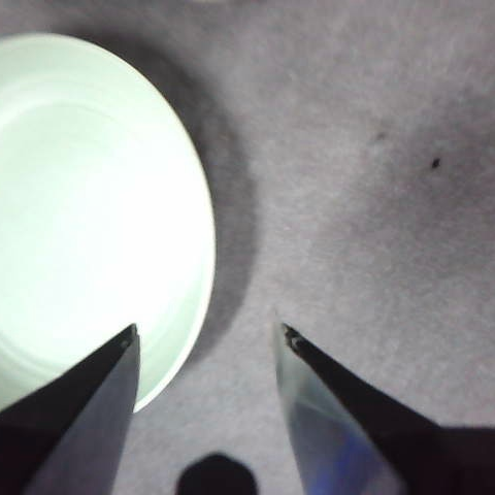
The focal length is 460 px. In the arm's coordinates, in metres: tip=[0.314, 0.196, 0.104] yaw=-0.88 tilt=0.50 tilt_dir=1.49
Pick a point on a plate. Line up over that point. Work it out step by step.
Plate: pixel (53, 227)
Going straight down, the gripper lands at: (275, 297)
Error right in the image ≈ -0.129 m
Error up in the image ≈ 0.031 m
Image right, in the arm's axes = (cos(yaw), sin(yaw)) = (cos(-0.88), sin(-0.88)) = (0.637, -0.771)
Image up, in the arm's axes = (-sin(yaw), cos(yaw)) = (0.771, 0.637)
Move = error right × image right + error up × image up = -0.129 × (0.637, -0.771) + 0.031 × (0.771, 0.637) = (-0.058, 0.119) m
Target = tip + move = (0.314, 0.196) + (-0.058, 0.119) = (0.256, 0.315) m
Distance to move = √((-0.058)² + 0.119²) = 0.132 m
Lined up before moving (within 0.02 m)? 0.132 ≥ 0.02, so no
